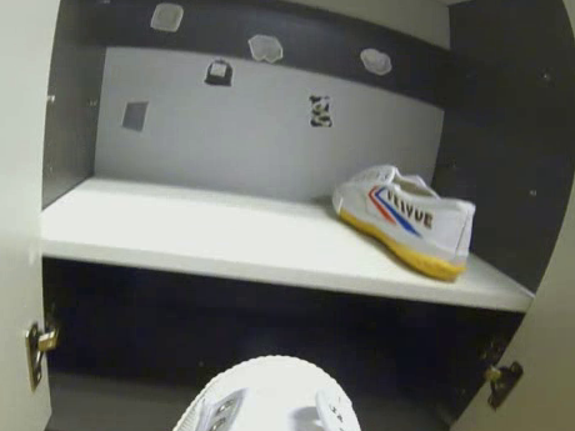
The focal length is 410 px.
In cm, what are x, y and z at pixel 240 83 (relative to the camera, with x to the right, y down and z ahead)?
(-4.9, -19.9, 50.3)

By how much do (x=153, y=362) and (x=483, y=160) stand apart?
1.646 ft

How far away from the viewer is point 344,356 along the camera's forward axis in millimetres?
506

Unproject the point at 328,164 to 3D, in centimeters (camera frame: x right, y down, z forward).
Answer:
(6.0, -8.2, 56.2)

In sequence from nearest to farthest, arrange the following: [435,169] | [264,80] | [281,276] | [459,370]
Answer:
1. [281,276]
2. [459,370]
3. [264,80]
4. [435,169]

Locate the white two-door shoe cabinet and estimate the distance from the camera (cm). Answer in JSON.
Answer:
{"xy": [281, 240], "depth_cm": 35.1}

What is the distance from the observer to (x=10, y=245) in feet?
0.631

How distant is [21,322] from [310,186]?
1.408ft

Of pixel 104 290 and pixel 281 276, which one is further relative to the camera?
pixel 104 290

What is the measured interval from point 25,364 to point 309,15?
0.566 meters

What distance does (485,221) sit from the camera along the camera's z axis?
1.521ft

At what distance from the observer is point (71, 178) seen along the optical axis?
379 millimetres

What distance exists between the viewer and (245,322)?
0.534m

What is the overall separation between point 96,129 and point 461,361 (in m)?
0.558

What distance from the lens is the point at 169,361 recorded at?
1.341 ft

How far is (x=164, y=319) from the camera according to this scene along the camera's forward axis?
19.43 inches

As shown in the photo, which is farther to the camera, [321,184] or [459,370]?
[321,184]

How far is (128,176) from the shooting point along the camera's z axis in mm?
502
